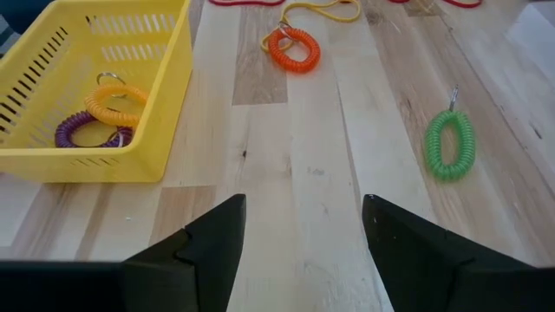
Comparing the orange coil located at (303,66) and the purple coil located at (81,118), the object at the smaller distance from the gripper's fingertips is the orange coil.
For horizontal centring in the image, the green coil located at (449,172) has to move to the left.
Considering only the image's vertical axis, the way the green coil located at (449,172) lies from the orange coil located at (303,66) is down.
